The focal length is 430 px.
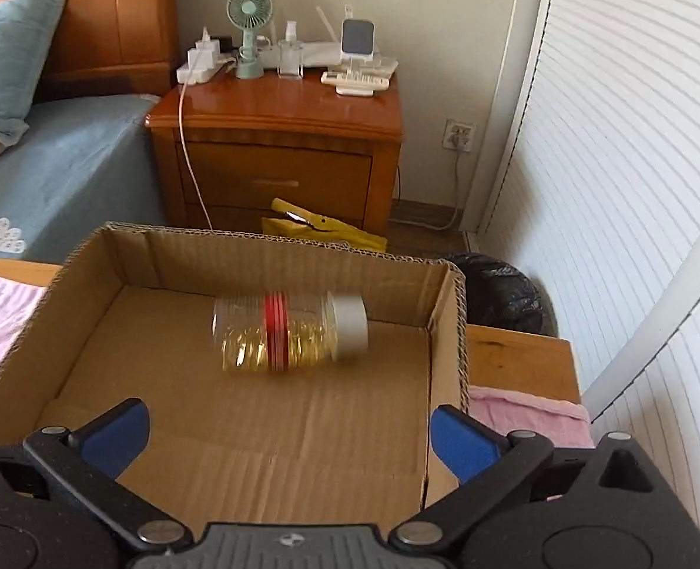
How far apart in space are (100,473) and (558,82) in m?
1.02

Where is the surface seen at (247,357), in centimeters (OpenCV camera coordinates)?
(-6.5, 4.7, 27.4)

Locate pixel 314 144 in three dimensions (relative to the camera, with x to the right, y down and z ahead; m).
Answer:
(-0.059, -0.254, 0.766)

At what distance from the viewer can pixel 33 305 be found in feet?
1.01

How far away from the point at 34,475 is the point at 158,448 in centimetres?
18.2

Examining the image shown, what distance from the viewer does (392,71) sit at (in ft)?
2.99

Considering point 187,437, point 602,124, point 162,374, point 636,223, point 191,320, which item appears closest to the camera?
point 187,437

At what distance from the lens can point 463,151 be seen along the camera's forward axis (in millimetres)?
1191

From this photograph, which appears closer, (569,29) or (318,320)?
(318,320)

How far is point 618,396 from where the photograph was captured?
0.49 meters

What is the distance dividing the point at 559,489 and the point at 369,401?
0.640ft

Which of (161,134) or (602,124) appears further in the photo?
(161,134)

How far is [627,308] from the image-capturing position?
551mm

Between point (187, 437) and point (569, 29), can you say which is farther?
point (569, 29)

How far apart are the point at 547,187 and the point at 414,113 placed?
16.92 inches

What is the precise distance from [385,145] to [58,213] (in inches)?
22.22

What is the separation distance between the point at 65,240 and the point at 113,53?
526mm

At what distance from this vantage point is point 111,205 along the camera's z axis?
0.69m

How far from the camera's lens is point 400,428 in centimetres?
25.9

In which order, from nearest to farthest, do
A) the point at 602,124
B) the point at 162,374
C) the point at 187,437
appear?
the point at 187,437, the point at 162,374, the point at 602,124

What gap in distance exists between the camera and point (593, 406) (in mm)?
542

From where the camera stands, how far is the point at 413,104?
1.10 m

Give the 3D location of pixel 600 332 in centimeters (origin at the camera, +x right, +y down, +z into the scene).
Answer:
(40.6, 7.1, 61.8)
